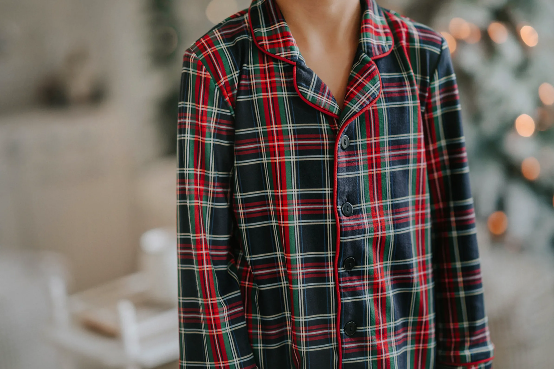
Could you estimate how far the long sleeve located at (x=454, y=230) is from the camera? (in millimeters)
985
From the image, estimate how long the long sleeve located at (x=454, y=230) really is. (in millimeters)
450
